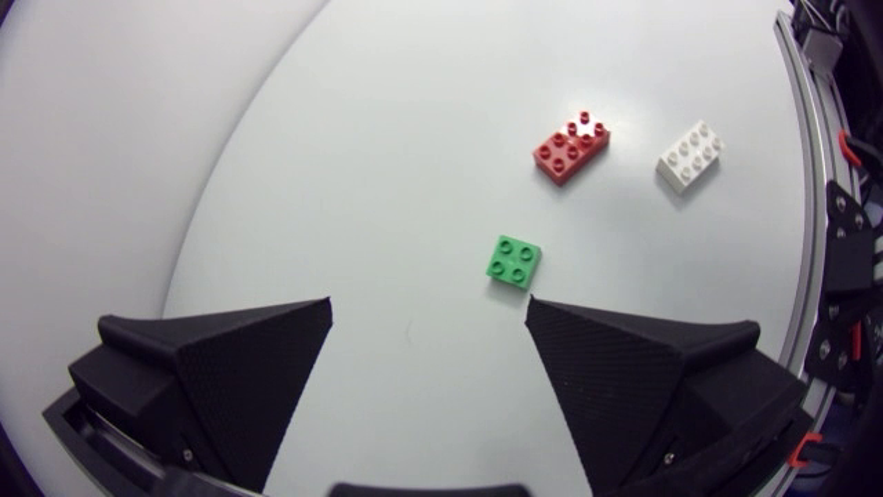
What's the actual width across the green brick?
3.3 centimeters

